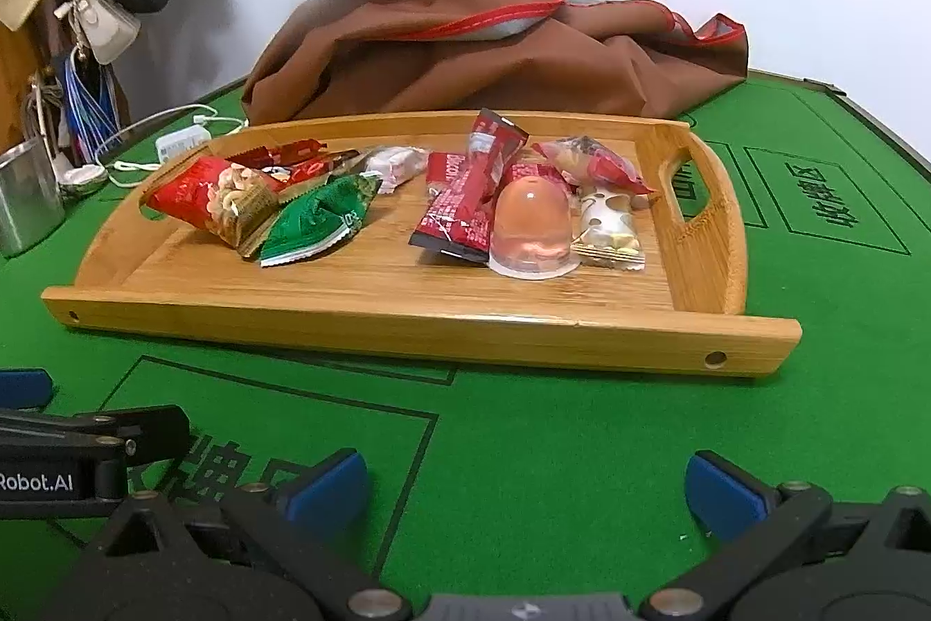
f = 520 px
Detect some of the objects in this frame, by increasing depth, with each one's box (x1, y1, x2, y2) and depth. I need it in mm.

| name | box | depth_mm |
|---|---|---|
| wooden tray | [42, 112, 801, 376] | 222 |
| clear candy wrapper | [572, 186, 645, 270] | 232 |
| red snack packet | [409, 110, 528, 263] | 235 |
| red snack packet | [141, 155, 278, 248] | 237 |
| green snack packet | [260, 175, 380, 268] | 239 |
| red snack packet | [284, 157, 333, 187] | 258 |
| red snack packet | [533, 136, 651, 195] | 272 |
| clear candy wrapper | [358, 146, 430, 195] | 292 |
| red snack packet | [229, 139, 327, 169] | 319 |
| white power adapter | [155, 123, 211, 164] | 377 |

